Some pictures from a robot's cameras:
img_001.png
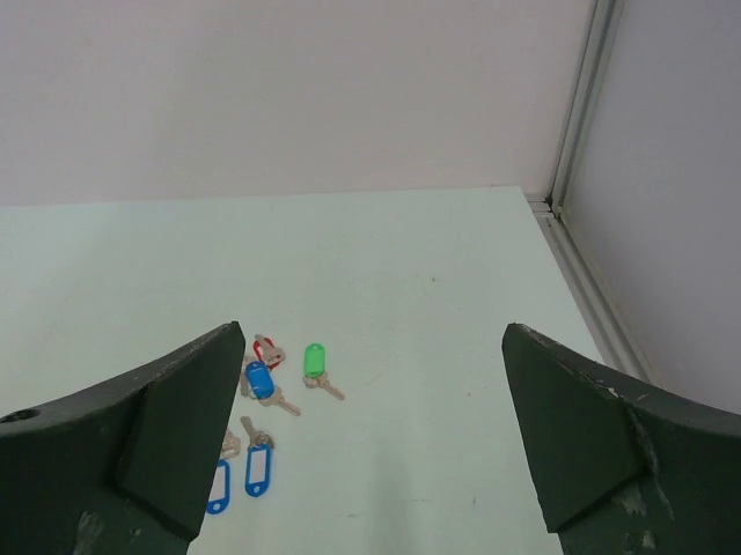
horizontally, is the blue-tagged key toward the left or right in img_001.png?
Left.
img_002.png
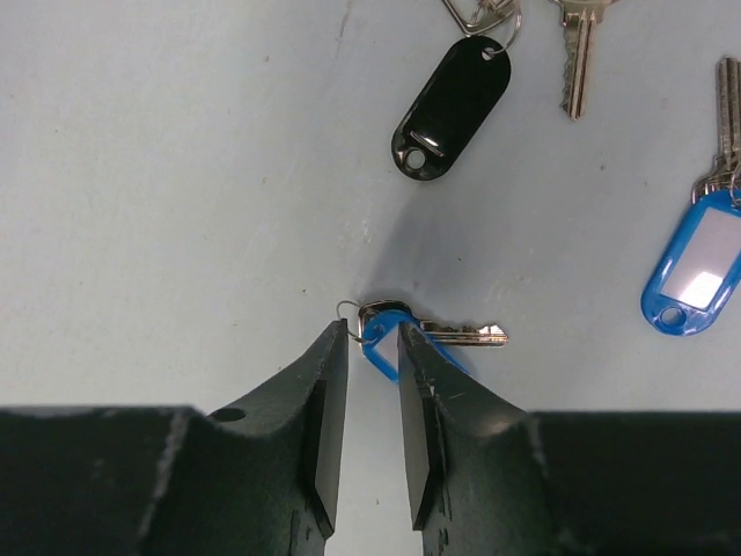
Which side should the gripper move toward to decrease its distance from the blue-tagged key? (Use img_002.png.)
Right.
